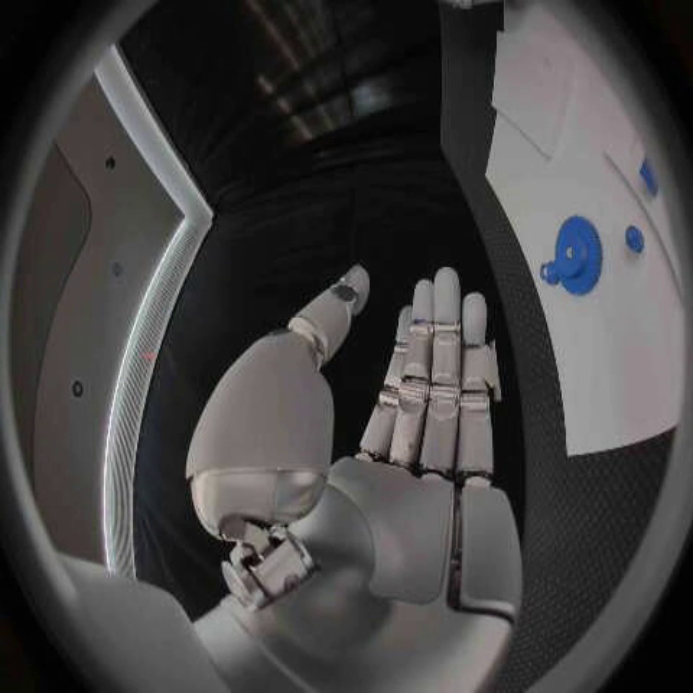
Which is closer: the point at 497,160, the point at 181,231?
The point at 497,160
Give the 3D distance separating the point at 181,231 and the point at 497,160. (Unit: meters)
About 2.07 metres
